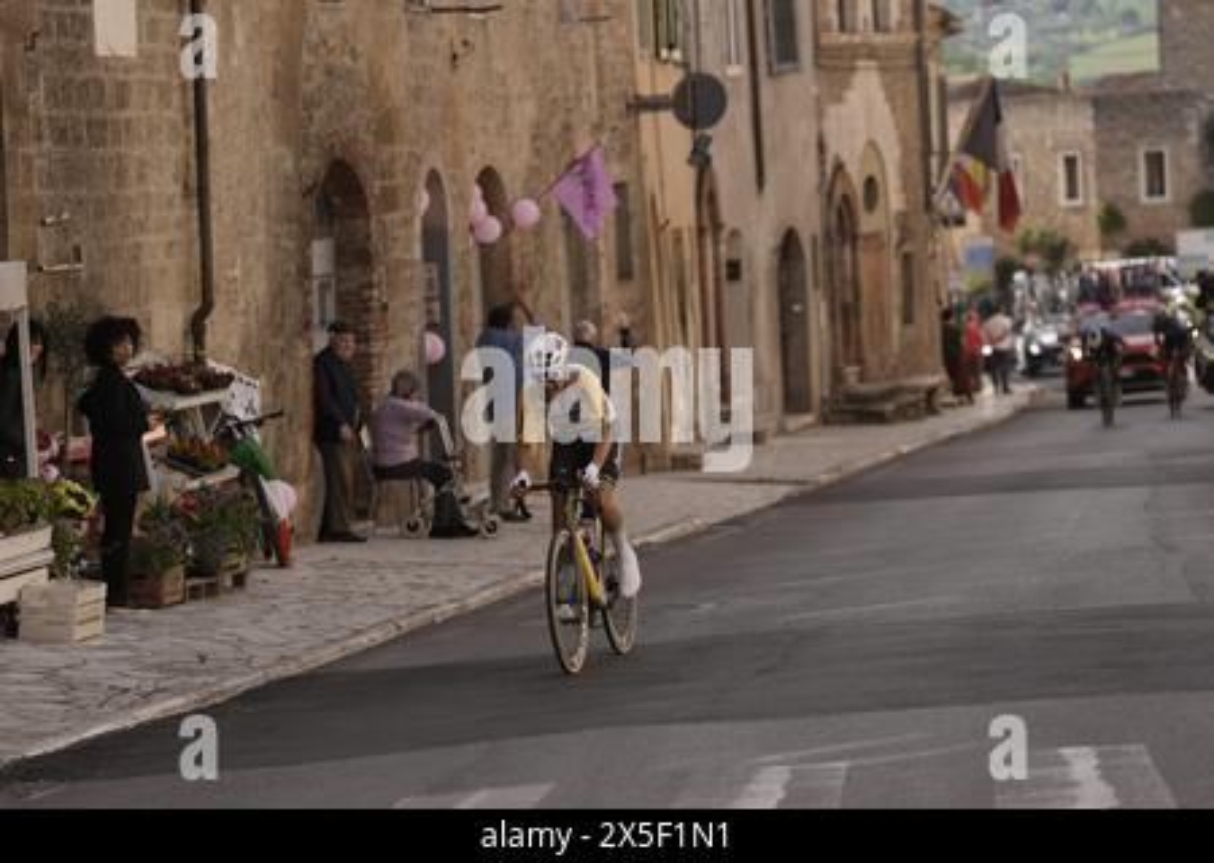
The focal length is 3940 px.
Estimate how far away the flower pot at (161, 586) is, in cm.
2421.9
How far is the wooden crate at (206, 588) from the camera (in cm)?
2501.6
